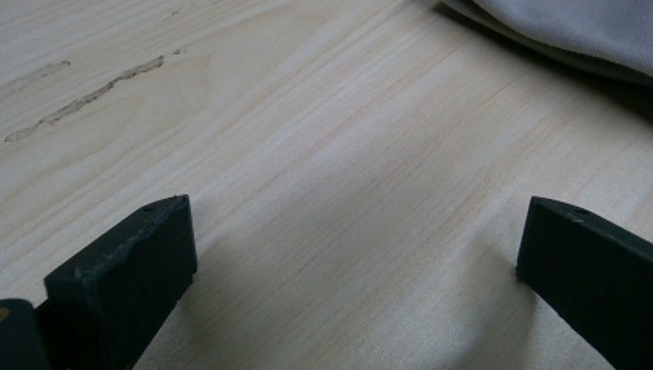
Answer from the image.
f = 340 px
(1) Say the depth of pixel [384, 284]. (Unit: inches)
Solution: Approximately 3.9 inches
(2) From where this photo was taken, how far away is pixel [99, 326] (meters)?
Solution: Approximately 0.054 meters
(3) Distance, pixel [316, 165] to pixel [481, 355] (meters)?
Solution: Approximately 0.074 meters
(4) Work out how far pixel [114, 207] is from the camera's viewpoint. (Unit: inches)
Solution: Approximately 4.3 inches
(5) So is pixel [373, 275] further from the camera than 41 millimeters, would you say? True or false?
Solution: True
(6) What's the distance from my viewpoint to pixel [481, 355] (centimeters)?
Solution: Approximately 9.0 centimeters
